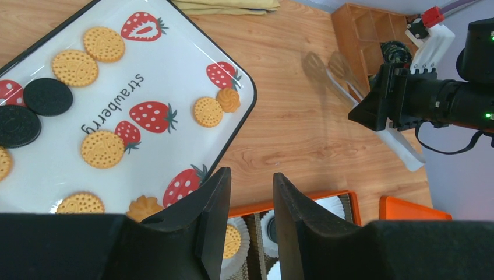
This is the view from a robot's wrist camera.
1. Test item: indicate whether the black cookie at pixel (48,97) is located left or right of the gripper. Tell me briefly.
My answer: left.
2. distance from fingertips to the golden cookie at pixel (102,148), in cm? A rough figure will do. Answer in a sentence.
That's about 25 cm.
3. How far must I translate sideways so my jaws align with the strawberry-printed tray at pixel (173,69), in cm? A rough figure will do. Tell me briefly.
Maybe 12 cm left.
